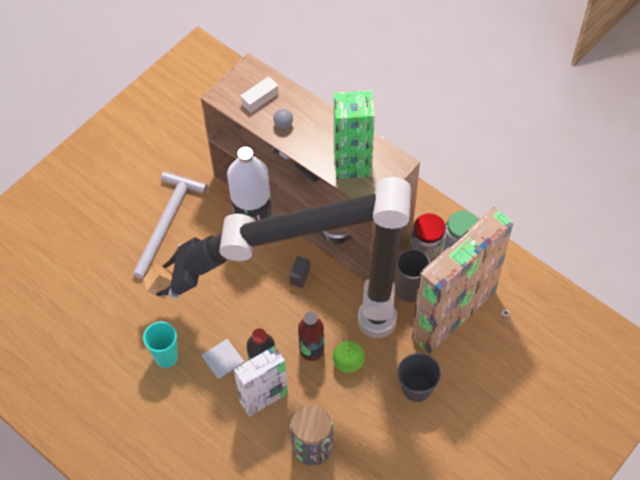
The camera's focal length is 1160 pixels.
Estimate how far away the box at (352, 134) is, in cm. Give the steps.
Actual span ≈ 7.7 cm
Edges: (334, 135), (373, 134)
Span in the image = √((373 - 334)² + (135 - 134)²) = 39 px
Distance from the camera = focal length × actual span / span in the image = 1160 × 7.7 / 39 = 229.0 cm
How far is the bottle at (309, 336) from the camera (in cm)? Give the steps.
Actual span ≈ 5.3 cm
Edges: (298, 337), (323, 335)
Span in the image = √((323 - 298)² + (337 - 335)²) = 25 px
Distance from the camera = focal length × actual span / span in the image = 1160 × 5.3 / 25 = 245.9 cm
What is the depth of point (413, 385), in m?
2.494
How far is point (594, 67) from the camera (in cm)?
384.3
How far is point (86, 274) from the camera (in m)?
2.646
